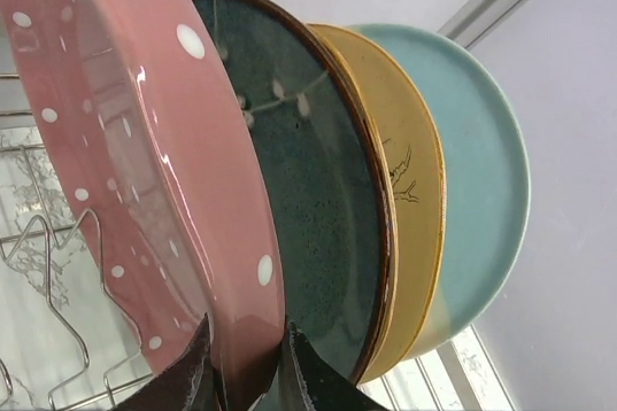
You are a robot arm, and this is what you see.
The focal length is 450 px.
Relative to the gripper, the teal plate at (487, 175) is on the right.
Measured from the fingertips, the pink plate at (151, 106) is 3.1 in away.
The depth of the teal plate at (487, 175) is 9.2 in.
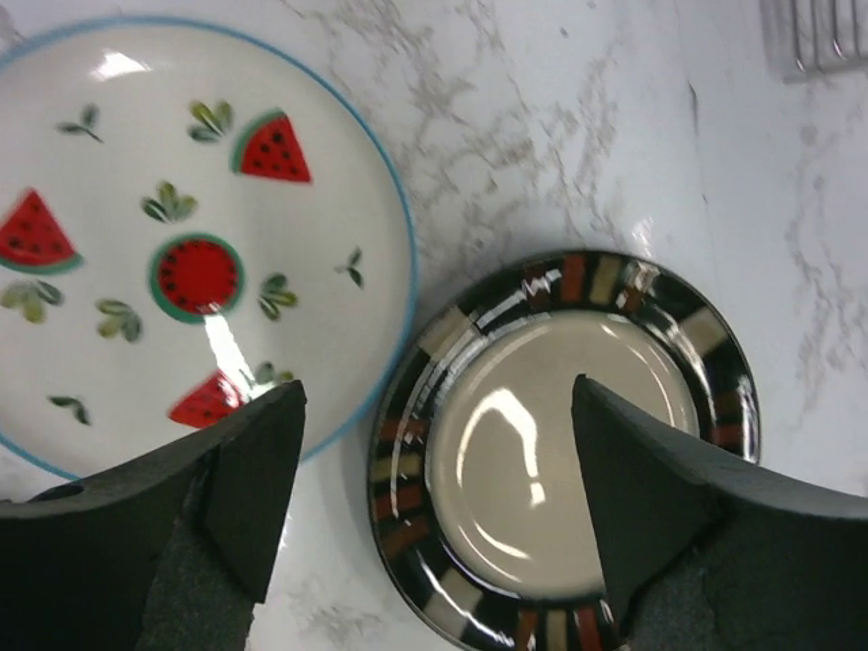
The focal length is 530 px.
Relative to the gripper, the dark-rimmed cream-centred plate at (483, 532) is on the right.
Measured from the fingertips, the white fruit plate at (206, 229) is 6.3 in away.
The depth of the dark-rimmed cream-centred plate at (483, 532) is 11.6 in.
